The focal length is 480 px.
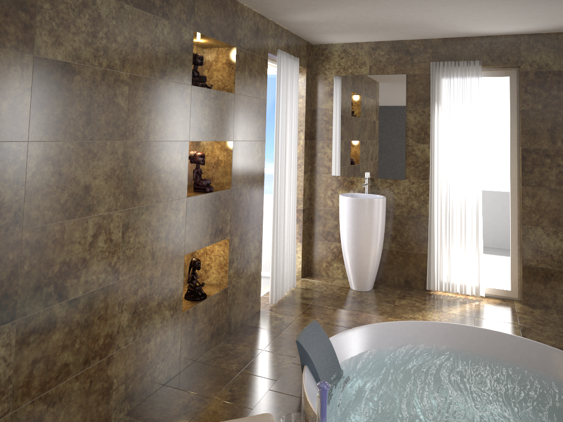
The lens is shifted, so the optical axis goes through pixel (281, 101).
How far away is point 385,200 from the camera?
4.65 meters

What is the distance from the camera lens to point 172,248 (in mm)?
2863

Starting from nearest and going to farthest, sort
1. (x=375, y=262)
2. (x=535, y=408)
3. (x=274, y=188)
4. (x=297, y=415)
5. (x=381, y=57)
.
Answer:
1. (x=297, y=415)
2. (x=535, y=408)
3. (x=274, y=188)
4. (x=375, y=262)
5. (x=381, y=57)

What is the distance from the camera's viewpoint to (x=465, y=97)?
461 cm

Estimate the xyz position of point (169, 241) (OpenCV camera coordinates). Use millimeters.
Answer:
(-671, 834, 2834)

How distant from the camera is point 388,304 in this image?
4.25m

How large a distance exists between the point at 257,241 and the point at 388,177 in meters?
1.63

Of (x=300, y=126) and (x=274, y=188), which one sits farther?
(x=300, y=126)

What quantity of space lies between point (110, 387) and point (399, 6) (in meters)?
3.09

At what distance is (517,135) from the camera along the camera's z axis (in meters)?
4.55

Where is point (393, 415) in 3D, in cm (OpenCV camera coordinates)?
(57, 159, 241)

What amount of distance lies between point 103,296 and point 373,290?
3.01 m

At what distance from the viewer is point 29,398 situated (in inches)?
77.0

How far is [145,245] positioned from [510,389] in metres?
2.22

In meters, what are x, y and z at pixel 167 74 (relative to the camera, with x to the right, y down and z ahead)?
(-0.68, -0.16, 2.83)

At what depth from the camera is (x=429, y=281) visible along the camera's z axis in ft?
15.1

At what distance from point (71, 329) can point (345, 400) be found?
57.1 inches

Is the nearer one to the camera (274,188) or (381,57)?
(274,188)

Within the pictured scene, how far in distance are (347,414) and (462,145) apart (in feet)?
9.42

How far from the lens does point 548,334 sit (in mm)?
3679

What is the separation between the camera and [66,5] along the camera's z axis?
2129mm

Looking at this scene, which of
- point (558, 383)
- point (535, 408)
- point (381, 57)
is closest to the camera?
point (535, 408)
